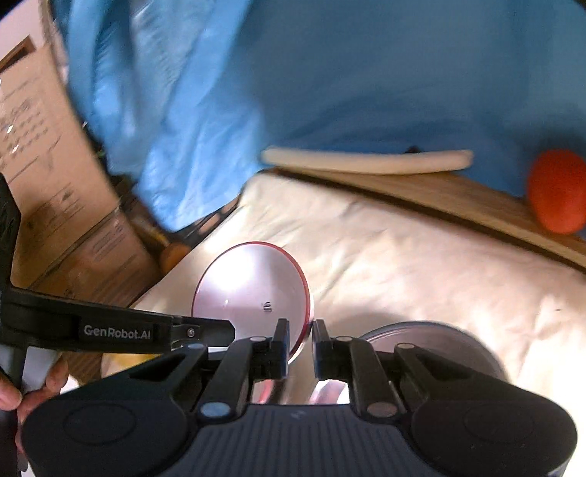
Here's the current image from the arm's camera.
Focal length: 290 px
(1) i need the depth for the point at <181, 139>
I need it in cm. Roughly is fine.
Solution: About 26 centimetres from the camera.
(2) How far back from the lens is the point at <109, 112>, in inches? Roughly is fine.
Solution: Looks like 9 inches.
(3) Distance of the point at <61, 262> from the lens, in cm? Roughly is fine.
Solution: Its depth is about 25 centimetres.
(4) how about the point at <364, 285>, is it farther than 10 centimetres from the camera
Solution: yes
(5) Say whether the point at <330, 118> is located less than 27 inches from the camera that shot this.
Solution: yes
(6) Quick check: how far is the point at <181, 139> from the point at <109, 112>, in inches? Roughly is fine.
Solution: Around 3 inches, point to point.
